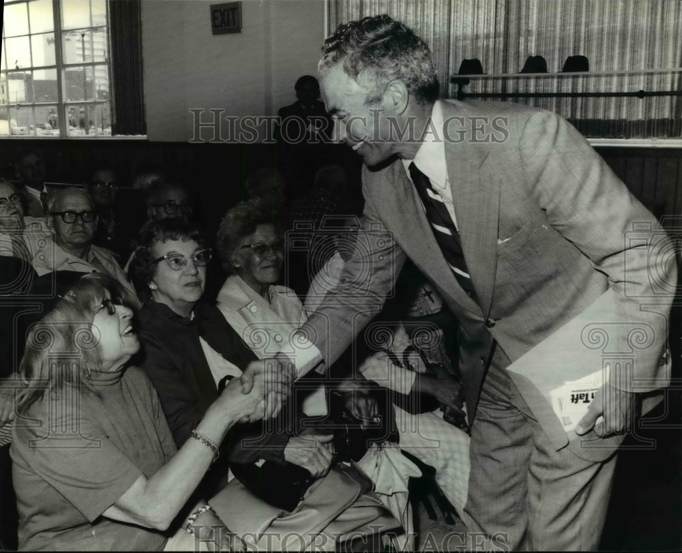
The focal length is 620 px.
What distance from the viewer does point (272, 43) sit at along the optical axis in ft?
8.86

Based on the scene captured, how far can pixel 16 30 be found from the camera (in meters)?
2.08

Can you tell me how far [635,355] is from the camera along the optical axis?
3.81ft

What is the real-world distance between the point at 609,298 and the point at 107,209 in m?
2.41

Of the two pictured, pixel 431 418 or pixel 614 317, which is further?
pixel 431 418

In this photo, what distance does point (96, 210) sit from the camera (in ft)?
8.17

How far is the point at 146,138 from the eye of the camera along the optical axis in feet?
9.27

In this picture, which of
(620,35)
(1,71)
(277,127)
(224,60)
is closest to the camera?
(1,71)

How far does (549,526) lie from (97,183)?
8.89 feet

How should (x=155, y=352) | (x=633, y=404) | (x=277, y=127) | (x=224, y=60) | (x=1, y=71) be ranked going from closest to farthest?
1. (x=633, y=404)
2. (x=155, y=352)
3. (x=1, y=71)
4. (x=224, y=60)
5. (x=277, y=127)

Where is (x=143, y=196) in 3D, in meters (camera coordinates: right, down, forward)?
(-0.93, -0.38, 2.95)

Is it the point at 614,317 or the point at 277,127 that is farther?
the point at 277,127

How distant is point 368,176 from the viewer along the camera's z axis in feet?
4.99

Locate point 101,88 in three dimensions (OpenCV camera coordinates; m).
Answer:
(-0.90, -0.70, 2.34)

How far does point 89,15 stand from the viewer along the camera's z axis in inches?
89.7

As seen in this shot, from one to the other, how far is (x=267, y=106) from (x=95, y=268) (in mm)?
1107

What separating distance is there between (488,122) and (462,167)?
0.33 ft

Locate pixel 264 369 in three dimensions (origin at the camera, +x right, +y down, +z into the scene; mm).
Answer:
(-174, 211, 1417)

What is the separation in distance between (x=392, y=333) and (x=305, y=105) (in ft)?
4.37

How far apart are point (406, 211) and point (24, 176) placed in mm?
2129

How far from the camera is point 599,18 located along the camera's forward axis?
415cm

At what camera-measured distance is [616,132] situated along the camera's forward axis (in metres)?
4.27

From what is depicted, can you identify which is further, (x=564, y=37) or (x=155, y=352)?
(x=564, y=37)
